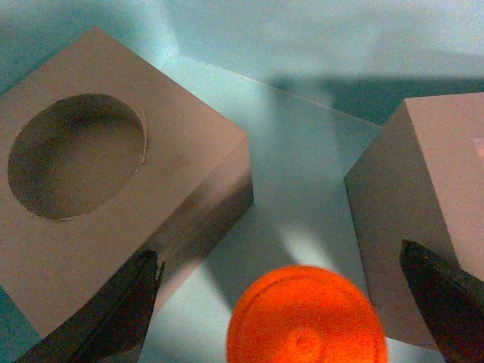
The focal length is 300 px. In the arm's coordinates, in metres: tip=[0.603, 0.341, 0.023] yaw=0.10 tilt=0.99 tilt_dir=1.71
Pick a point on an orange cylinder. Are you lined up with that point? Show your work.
Orange cylinder: pixel (306, 322)
Going straight down, the gripper lands at: (266, 252)
Error right in the image: about 0.011 m
Error up in the image: about -0.021 m
Image right, in the arm's axes = (cos(yaw), sin(yaw)) = (cos(0.10), sin(0.10)) = (0.995, 0.100)
Image up, in the arm's axes = (-sin(yaw), cos(yaw)) = (-0.100, 0.995)
Move = error right * image right + error up * image up = 0.011 * (0.995, 0.100) + (-0.021) * (-0.100, 0.995) = (0.013, -0.020) m
New position = tip + move = (0.603, 0.341) + (0.013, -0.020) = (0.616, 0.321) m
Distance to move = sqrt(0.013^2 + (-0.020)^2) = 0.024 m
Lined up (within 0.02 m)? 0.024 >= 0.02, so no
